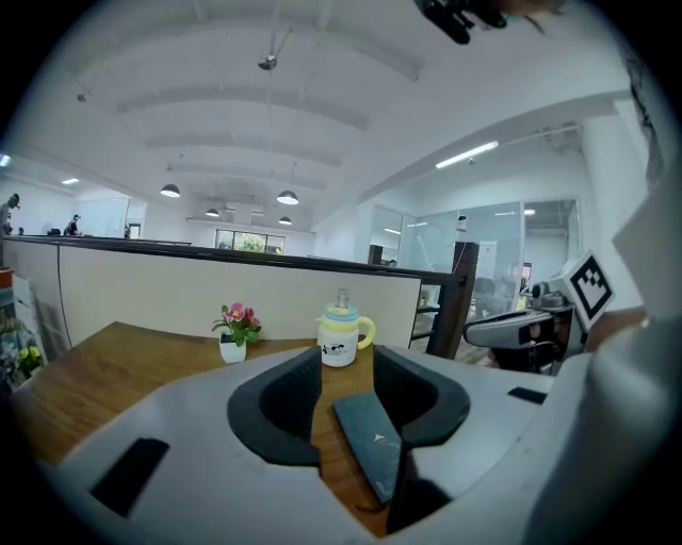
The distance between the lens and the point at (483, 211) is 91.8 in.
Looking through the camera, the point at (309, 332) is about 21.5 in away.
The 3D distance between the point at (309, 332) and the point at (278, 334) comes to 4.3 in.
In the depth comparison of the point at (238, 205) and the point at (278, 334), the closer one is the point at (278, 334).
